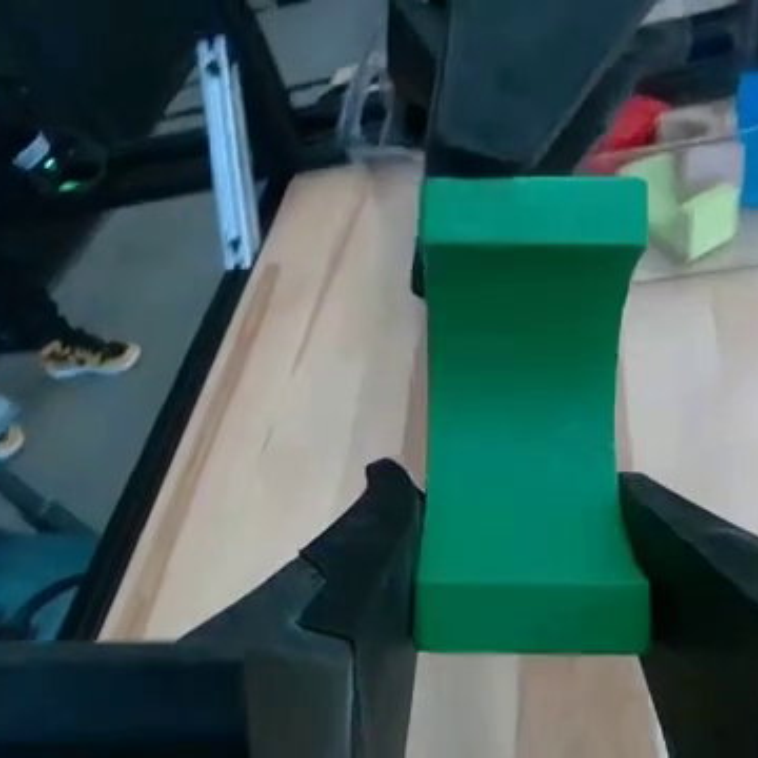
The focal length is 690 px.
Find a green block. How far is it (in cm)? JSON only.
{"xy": [533, 586], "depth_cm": 8.6}
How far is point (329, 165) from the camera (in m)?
0.521
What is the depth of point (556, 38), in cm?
9.0
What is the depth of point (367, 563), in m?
0.073
